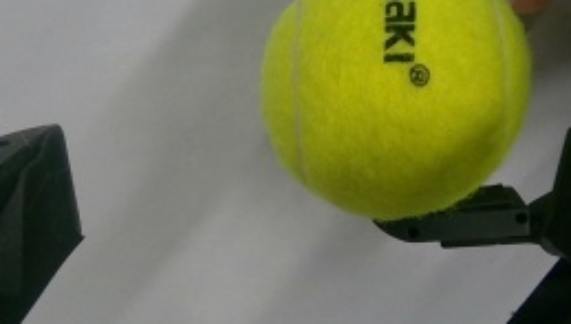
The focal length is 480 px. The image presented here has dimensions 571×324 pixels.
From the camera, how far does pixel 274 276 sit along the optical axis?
0.200m

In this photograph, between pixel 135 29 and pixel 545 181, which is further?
pixel 545 181

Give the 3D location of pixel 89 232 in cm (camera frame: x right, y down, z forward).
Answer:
(-7.6, 2.7, 18.5)

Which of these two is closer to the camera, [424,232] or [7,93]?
[424,232]

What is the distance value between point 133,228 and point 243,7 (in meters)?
0.094

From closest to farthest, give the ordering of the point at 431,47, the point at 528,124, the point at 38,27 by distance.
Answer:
the point at 431,47 → the point at 38,27 → the point at 528,124

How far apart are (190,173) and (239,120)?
0.028 metres

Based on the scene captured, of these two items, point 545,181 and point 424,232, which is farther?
point 545,181

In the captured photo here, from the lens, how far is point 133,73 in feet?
0.581

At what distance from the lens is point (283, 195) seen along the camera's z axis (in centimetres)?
19.5

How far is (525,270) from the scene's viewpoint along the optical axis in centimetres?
21.9

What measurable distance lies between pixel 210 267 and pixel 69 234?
11.5cm

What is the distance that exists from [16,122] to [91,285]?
0.068 metres

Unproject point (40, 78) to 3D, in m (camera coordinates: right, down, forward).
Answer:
(-0.087, -0.030, 0.172)

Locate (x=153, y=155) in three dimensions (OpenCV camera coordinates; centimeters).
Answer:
(-5.0, -0.2, 18.3)

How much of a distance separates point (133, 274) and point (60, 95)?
7.4 cm

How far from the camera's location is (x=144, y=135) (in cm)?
18.2

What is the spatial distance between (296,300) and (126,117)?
0.336 ft

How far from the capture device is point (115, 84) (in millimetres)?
177

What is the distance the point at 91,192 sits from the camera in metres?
0.182

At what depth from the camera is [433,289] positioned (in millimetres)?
214

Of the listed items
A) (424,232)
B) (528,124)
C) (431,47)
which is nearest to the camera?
(431,47)

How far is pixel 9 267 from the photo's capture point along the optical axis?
67 millimetres
